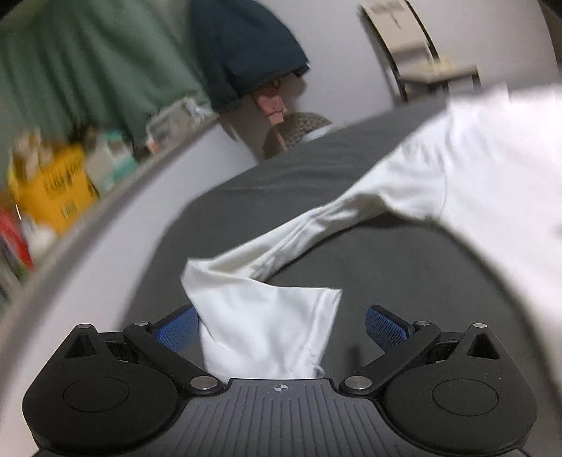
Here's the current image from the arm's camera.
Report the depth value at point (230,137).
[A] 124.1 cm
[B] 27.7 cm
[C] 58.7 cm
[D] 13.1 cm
A
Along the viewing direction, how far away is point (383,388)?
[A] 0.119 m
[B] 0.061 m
B
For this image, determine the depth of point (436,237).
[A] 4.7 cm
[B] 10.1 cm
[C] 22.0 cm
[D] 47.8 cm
C
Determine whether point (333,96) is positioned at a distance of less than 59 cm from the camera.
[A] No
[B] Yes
A
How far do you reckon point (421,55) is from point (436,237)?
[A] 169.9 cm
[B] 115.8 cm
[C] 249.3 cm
A
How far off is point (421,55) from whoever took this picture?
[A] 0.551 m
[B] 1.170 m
B
